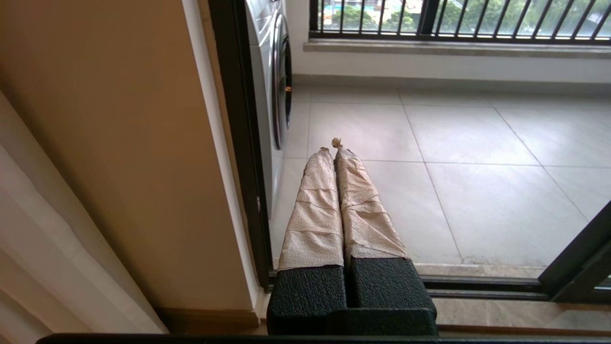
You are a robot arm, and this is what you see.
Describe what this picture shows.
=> A gripper with two black fingers wrapped in beige tape points through an open sliding doorway onto a tiled balcony with a front-loading machine on the left and a dark railing at the back.
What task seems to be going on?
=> Possibly moving onto the balcony; no clear task is visible
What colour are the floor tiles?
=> Light grey
Let me know the depth of the tan wall at [120, 144]. Answer in inches.
=> Roughly 18.5 inches
